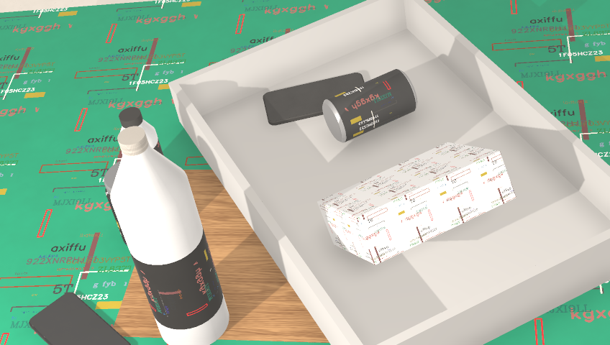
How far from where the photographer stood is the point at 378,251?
1.323 metres

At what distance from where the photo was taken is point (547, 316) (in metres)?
1.335

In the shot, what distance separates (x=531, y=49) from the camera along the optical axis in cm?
170.5

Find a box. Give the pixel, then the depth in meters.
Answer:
[416,200], 1.331 meters

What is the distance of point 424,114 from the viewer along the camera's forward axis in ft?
5.343

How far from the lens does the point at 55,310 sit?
145.1 centimetres

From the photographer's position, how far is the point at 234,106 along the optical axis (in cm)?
170.9

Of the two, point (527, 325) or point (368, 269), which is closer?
point (527, 325)

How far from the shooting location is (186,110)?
5.270 ft

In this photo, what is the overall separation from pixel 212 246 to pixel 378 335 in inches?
10.86

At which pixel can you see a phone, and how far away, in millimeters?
(306, 98), 1683 millimeters

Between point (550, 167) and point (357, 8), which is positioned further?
point (357, 8)

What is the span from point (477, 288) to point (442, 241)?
0.091 meters

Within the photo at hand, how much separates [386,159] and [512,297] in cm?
34.6

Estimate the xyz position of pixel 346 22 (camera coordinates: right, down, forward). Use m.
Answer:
(0.063, -0.228, 1.724)

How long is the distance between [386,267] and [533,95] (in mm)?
378

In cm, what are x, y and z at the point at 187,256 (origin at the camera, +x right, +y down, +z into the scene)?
(-13.3, 9.5, 128.0)

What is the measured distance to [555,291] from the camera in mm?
1324
